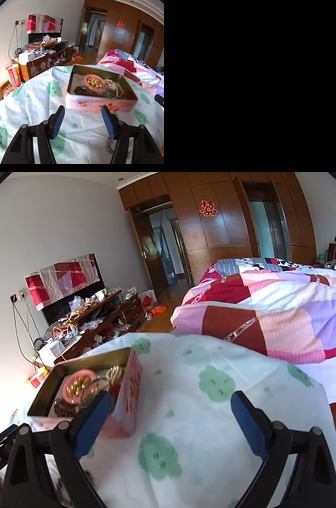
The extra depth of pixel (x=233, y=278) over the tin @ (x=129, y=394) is 47 centimeters.
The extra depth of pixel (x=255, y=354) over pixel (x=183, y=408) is 3 centimeters.
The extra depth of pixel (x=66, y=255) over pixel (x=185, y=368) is 114 centimeters.
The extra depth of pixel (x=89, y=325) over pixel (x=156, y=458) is 118 centimeters.
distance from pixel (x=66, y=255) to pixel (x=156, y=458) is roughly 207 centimeters
